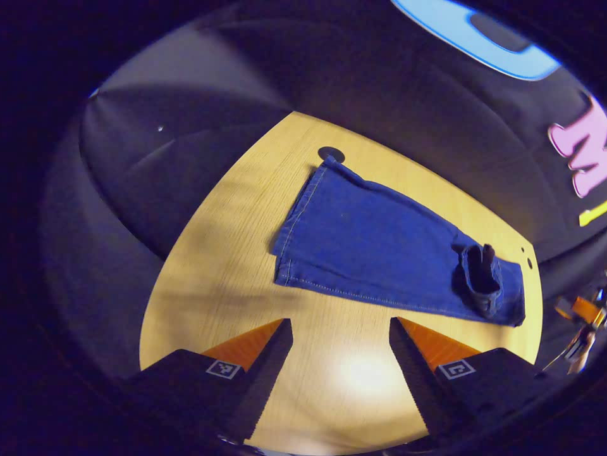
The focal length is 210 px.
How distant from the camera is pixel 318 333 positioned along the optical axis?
0.21 m

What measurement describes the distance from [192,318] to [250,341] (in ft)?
0.44

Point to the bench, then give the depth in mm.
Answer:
(220, 253), 234 mm

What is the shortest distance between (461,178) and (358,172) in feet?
0.97

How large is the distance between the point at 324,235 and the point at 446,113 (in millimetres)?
344

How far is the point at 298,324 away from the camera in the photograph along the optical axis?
0.21m

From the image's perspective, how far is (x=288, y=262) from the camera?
0.24 m

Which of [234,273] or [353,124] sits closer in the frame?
[234,273]

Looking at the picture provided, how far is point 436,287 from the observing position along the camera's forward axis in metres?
0.26

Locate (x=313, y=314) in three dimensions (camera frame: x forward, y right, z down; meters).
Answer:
(0.218, 0.008, 0.115)

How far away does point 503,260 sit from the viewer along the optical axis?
327mm

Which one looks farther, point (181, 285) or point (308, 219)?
point (308, 219)

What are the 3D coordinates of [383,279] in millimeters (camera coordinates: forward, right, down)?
(253, 108, 81)

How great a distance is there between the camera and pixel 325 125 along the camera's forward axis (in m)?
0.41

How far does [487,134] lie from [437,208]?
0.22 meters

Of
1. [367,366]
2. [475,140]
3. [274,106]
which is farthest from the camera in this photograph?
[274,106]

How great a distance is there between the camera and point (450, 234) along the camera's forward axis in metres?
0.32

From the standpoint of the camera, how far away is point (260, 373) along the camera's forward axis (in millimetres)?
71
